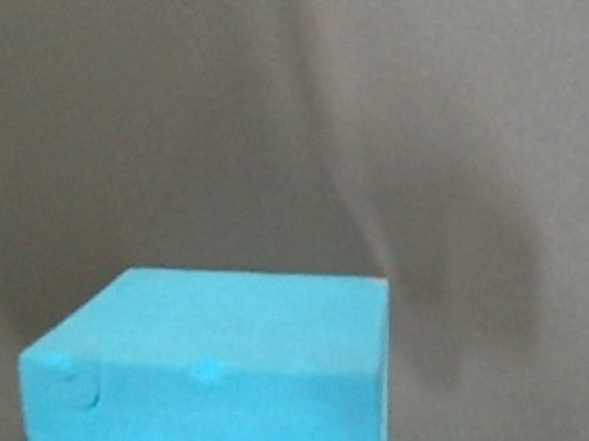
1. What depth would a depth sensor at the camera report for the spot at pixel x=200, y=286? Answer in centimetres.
About 17.9 centimetres.
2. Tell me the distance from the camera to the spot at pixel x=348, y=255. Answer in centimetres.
Roughly 18.5 centimetres from the viewpoint.
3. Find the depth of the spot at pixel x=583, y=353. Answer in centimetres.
18.1 centimetres or so.
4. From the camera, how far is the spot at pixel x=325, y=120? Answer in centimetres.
Around 18.0 centimetres.
